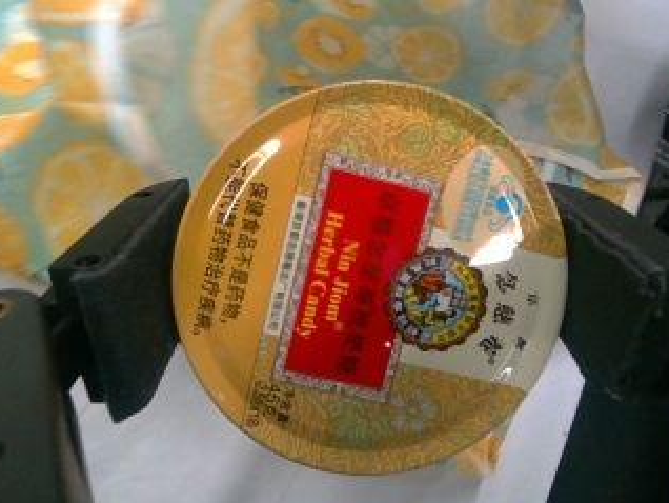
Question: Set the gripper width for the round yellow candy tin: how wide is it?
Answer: 6 cm.

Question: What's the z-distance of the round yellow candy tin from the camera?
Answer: 7 cm.

